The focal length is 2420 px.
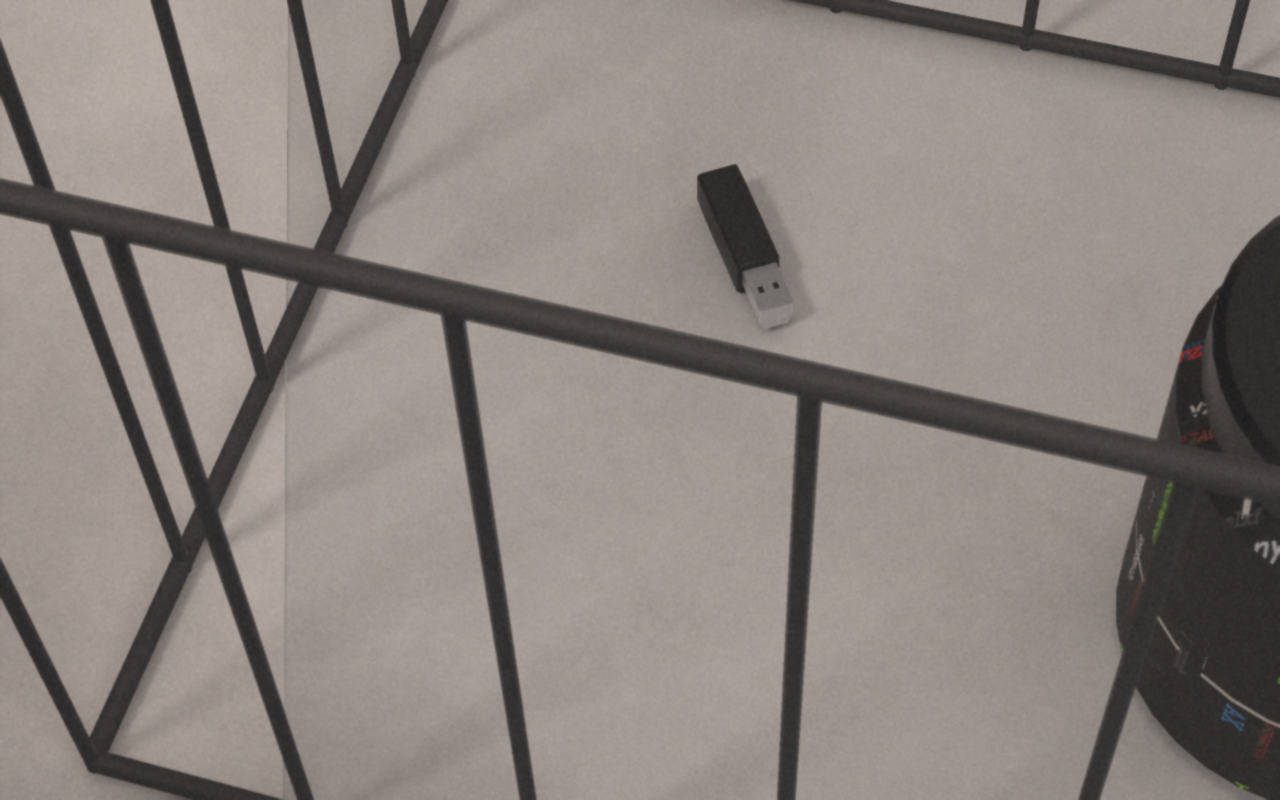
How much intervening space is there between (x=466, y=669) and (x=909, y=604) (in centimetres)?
9.3

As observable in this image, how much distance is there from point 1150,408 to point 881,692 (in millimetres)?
93

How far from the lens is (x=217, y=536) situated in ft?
1.258

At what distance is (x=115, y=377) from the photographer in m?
0.451

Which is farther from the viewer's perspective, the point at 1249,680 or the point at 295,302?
the point at 295,302

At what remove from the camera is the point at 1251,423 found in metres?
0.405

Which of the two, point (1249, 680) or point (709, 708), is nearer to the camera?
point (1249, 680)

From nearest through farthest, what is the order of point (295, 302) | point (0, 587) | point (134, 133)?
1. point (0, 587)
2. point (295, 302)
3. point (134, 133)

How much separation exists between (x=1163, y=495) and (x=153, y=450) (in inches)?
8.68

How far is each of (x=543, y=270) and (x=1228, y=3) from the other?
184 mm

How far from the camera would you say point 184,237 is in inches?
12.34

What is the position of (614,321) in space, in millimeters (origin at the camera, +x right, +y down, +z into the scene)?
(-3, -10, 304)

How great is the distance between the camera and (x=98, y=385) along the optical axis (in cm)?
54.1

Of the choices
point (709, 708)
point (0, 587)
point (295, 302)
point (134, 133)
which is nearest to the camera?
point (0, 587)

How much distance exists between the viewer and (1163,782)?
482mm

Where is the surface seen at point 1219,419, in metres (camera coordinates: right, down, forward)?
(0.099, 0.003, 0.414)

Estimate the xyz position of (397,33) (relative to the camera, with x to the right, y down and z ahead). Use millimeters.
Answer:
(-58, -87, 575)

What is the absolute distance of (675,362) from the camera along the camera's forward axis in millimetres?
302

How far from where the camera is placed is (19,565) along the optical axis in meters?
0.516

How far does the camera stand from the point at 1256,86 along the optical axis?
574 millimetres

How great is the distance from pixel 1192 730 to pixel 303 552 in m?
0.187

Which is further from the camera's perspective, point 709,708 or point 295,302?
point 295,302

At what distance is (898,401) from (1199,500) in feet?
0.475
